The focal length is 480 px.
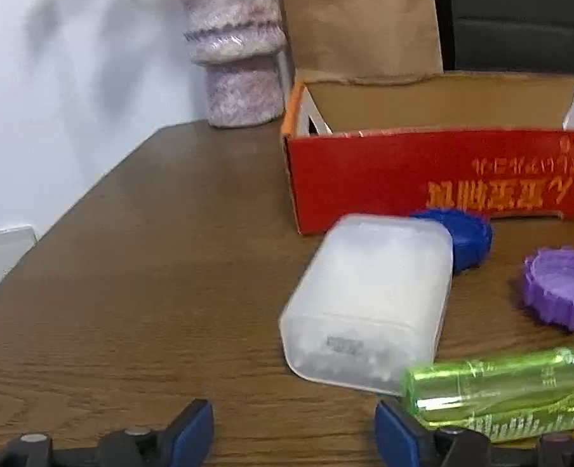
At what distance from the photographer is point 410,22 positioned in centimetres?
58.4

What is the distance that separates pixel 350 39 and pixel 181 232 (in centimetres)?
40.0

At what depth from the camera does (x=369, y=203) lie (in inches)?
12.19

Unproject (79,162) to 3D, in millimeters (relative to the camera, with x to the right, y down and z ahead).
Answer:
(-379, -139, 809)

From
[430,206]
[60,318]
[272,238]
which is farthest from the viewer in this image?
[272,238]

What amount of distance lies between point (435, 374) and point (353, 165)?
169 mm

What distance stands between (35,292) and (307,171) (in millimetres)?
215

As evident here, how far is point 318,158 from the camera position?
29.7cm

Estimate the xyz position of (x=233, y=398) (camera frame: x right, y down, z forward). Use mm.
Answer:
(-24, 73, 202)

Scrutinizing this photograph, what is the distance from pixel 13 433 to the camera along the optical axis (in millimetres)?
192

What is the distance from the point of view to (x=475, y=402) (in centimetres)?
14.6

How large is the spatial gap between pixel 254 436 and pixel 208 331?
79mm

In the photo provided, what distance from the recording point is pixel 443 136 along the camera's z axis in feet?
0.93

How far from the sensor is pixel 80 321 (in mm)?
272

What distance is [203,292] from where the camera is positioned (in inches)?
11.16

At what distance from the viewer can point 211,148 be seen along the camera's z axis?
0.56 meters

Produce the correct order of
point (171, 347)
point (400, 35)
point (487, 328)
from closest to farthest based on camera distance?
point (487, 328) → point (171, 347) → point (400, 35)

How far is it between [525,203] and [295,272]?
0.548 ft

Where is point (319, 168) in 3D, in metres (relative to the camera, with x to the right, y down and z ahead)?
(0.021, -0.041, 0.300)

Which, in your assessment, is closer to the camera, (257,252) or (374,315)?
(374,315)

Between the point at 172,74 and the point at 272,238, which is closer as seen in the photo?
the point at 272,238

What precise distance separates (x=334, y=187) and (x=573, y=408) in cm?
20.3

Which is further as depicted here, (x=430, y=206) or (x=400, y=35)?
(x=400, y=35)
